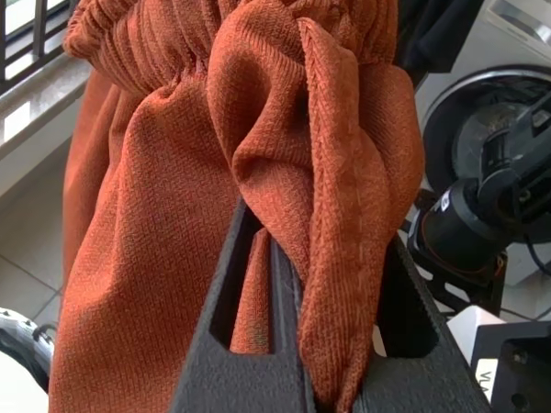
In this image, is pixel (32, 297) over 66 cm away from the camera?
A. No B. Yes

B

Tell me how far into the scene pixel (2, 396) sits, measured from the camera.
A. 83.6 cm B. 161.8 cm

A

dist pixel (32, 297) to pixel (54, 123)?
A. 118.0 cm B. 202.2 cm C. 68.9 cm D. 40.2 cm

D

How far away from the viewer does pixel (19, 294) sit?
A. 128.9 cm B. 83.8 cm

A

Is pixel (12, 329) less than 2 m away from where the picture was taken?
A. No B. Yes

B

